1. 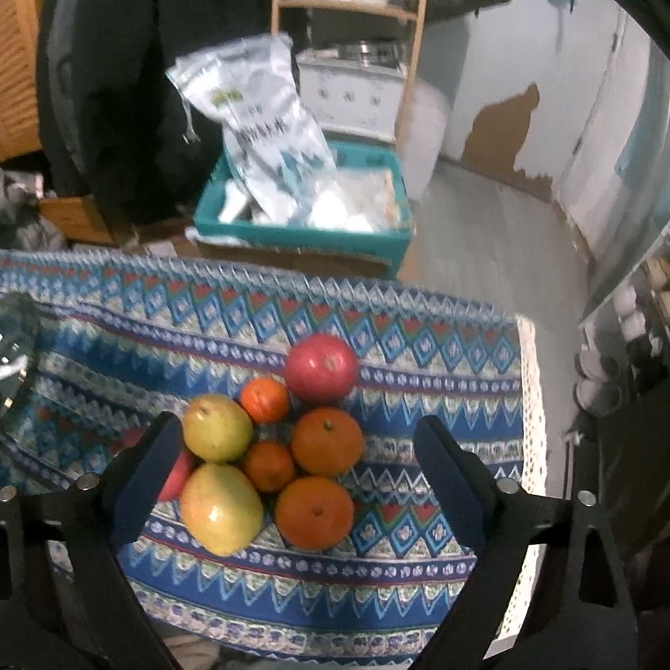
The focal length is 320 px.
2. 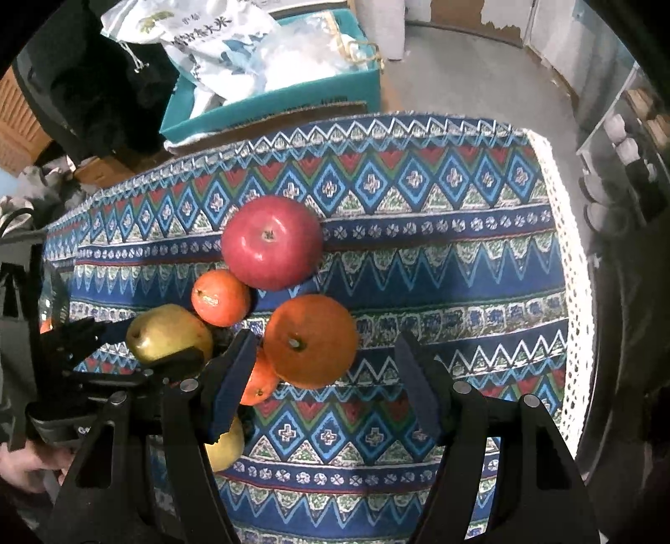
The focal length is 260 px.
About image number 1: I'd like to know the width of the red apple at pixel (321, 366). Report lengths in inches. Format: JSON {"value_in": 2.8}
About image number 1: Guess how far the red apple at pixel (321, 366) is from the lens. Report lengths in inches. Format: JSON {"value_in": 11.1}
